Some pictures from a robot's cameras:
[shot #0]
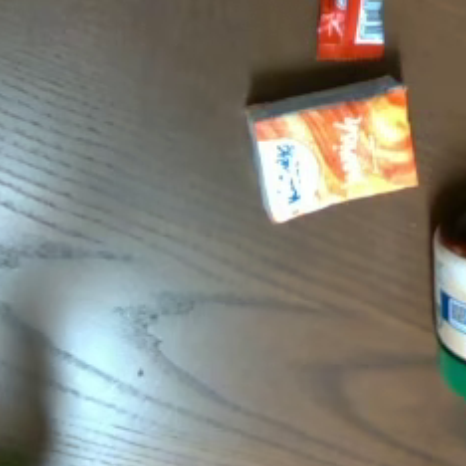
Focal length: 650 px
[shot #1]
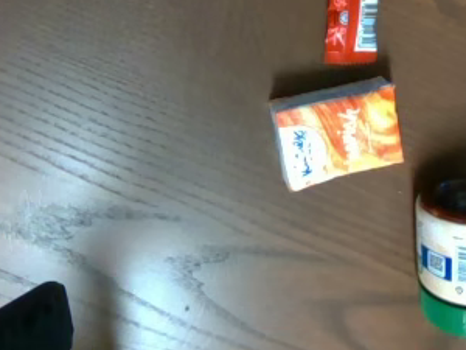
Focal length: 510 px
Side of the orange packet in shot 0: right.
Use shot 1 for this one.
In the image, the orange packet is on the right.
